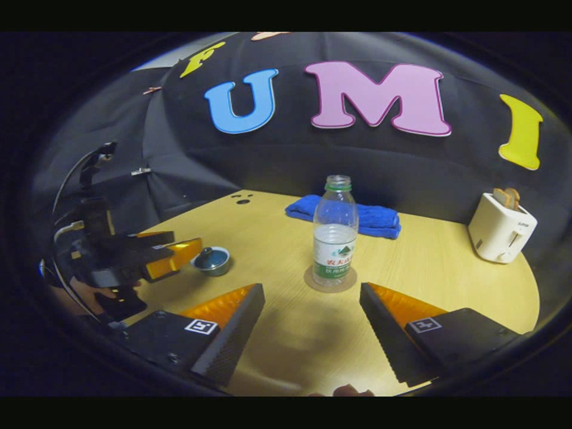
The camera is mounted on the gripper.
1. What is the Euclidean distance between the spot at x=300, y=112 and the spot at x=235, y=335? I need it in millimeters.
595 millimetres
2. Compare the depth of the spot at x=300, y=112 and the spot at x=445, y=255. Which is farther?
The spot at x=300, y=112
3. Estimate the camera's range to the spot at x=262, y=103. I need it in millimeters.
493 millimetres
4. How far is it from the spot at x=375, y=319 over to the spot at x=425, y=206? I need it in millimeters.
553 millimetres
